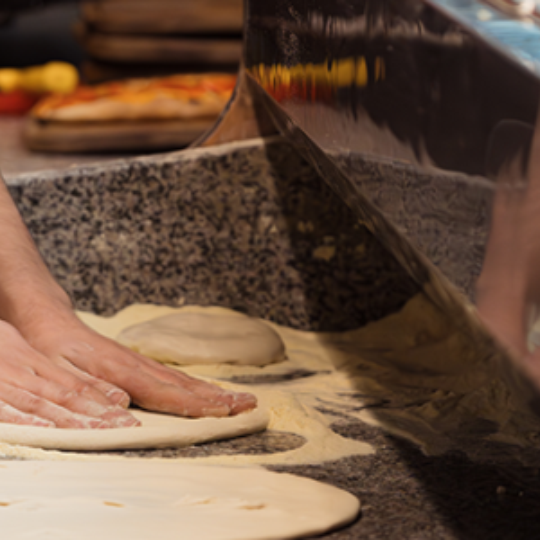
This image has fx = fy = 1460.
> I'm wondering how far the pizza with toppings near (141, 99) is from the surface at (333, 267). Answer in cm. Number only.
72
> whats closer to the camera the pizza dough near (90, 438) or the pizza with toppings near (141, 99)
pizza dough
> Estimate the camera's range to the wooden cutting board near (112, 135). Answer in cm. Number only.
197
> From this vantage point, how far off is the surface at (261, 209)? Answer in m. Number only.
1.31
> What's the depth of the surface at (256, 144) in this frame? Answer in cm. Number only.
130
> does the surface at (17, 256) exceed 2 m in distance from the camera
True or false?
false
